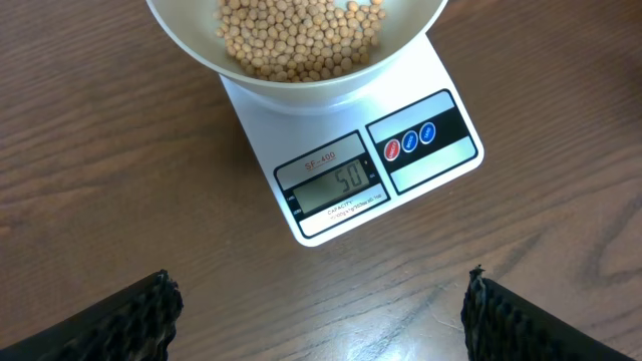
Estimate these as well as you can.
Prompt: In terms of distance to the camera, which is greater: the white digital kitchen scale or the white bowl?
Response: the white digital kitchen scale

